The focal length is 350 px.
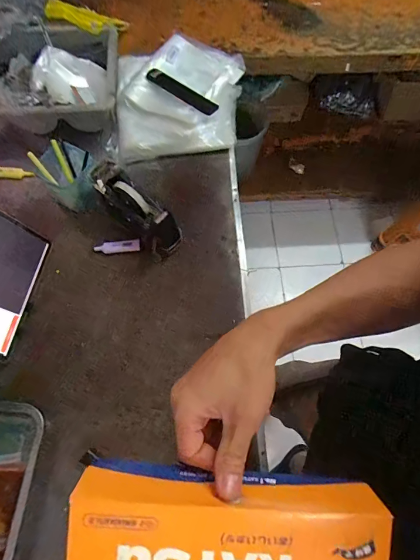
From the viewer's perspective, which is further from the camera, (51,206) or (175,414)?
(51,206)

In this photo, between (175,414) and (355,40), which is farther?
(355,40)

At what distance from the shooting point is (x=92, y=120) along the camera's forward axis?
783mm

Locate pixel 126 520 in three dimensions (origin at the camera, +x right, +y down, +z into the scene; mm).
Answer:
(-55, 158, 228)

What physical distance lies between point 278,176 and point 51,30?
1.031 m

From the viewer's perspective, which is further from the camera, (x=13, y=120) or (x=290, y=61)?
(x=290, y=61)

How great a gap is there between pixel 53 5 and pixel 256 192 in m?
1.017

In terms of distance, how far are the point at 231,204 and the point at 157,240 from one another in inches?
7.41

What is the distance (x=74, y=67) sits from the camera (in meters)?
0.812

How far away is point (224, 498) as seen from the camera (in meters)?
0.247

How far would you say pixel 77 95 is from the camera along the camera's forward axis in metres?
0.810

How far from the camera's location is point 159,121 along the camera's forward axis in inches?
31.72

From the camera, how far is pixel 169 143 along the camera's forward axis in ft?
2.644

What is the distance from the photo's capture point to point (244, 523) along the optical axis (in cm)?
23.3

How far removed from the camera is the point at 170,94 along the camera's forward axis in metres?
0.836

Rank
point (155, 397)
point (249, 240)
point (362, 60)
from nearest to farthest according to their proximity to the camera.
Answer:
1. point (155, 397)
2. point (362, 60)
3. point (249, 240)

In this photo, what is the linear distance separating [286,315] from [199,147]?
615 millimetres

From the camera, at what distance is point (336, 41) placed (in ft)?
3.143

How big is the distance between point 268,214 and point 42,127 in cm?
113.9

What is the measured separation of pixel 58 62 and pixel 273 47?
592 millimetres

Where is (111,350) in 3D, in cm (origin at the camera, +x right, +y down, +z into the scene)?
(-18.2, 13.0, 63.8)

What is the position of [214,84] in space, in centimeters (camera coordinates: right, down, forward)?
(1.2, -48.7, 86.4)

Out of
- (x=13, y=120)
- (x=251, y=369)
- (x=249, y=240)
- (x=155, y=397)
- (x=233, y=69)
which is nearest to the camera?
(x=251, y=369)
